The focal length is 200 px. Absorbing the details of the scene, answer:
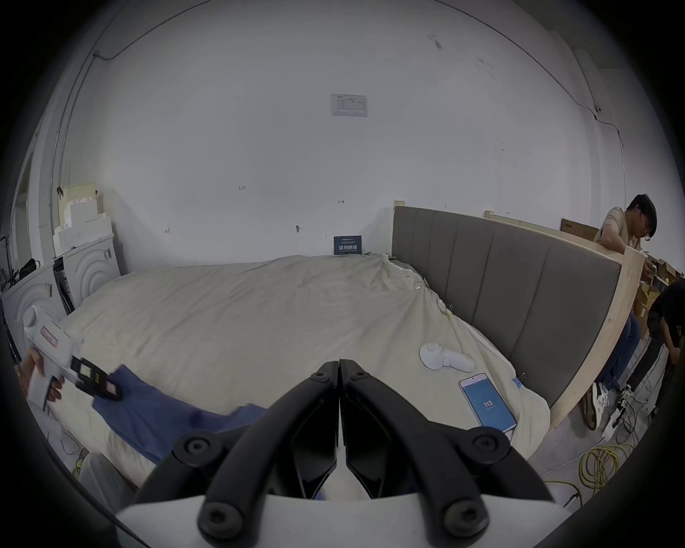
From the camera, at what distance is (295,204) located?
3.789ft

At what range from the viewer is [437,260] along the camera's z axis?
67.9 cm

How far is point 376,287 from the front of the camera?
763 mm

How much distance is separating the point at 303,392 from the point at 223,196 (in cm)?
134.7

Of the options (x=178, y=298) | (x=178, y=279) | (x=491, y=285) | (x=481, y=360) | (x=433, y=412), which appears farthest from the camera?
(x=178, y=279)

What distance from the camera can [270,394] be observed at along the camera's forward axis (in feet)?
1.13

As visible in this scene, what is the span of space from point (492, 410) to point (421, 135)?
1450mm

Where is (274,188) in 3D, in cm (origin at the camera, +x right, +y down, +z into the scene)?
(-40.7, -51.4, 110.4)

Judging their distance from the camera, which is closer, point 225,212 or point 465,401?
point 465,401

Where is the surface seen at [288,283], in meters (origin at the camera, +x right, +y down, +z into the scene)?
(-0.229, 0.038, 0.829)

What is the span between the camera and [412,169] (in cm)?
115.4

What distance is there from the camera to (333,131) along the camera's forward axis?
1.02m

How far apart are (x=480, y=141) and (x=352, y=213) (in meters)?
1.20

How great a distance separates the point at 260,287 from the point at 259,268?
28.5 centimetres

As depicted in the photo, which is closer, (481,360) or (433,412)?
(433,412)

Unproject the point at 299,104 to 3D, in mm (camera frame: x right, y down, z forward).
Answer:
(-262, -1028, 927)

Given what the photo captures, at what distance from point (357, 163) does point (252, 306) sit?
0.99m

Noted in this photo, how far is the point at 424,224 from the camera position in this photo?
772 mm

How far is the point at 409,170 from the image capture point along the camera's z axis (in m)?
1.16

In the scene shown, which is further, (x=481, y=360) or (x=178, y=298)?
(x=178, y=298)

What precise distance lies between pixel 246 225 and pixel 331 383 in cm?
127.7

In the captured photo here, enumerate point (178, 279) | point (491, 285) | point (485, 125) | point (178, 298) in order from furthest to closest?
1. point (485, 125)
2. point (178, 279)
3. point (178, 298)
4. point (491, 285)

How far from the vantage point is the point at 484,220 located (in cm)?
44.3
